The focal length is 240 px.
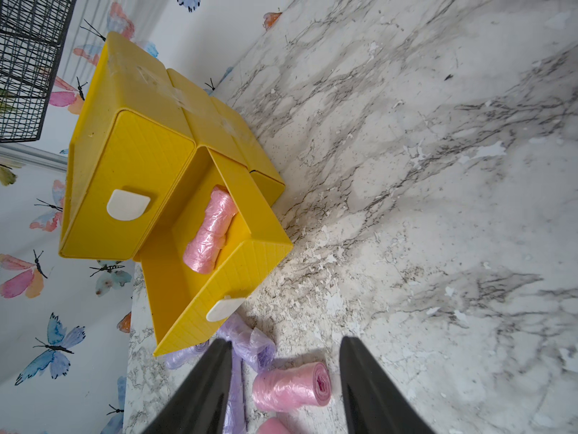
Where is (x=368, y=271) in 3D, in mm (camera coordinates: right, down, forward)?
(86, 56, 269)

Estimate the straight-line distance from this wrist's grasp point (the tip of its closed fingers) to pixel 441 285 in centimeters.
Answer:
19.3

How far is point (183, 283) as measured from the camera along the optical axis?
331mm

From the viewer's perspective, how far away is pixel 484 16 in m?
0.242

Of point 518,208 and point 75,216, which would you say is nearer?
point 518,208

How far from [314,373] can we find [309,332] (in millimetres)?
46

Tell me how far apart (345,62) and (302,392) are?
15.22 inches

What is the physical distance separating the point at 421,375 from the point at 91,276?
0.810 metres

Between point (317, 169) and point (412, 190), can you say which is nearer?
point (412, 190)

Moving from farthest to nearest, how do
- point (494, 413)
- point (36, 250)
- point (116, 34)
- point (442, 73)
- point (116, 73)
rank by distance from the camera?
point (36, 250) → point (116, 34) → point (442, 73) → point (116, 73) → point (494, 413)

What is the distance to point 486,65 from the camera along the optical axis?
0.770 feet

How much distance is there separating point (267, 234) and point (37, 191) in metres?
0.784

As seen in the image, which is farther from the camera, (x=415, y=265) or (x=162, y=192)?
(x=162, y=192)

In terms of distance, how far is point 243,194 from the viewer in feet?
0.801

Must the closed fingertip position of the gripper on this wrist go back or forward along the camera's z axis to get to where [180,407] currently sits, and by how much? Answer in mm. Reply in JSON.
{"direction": "back", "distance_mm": 35}

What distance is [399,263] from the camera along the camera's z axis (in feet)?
0.827

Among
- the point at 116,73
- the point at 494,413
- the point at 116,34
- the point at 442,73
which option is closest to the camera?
the point at 494,413

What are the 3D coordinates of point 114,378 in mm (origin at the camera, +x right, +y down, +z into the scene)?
(-470, 403, 632)

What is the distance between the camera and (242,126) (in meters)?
0.407

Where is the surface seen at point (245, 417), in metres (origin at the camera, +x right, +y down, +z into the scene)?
(-0.061, 0.261, 0.339)

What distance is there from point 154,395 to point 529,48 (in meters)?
0.743

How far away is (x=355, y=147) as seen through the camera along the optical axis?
12.06 inches

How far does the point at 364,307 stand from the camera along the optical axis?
266 millimetres

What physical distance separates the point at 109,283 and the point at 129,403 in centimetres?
30.4

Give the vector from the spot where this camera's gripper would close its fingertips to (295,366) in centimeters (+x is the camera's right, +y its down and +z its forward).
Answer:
(1.1, 12.5, 21.0)

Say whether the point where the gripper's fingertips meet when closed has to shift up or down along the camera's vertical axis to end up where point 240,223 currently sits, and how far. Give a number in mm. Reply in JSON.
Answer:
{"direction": "up", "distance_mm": 43}

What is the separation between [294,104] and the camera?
39.0cm
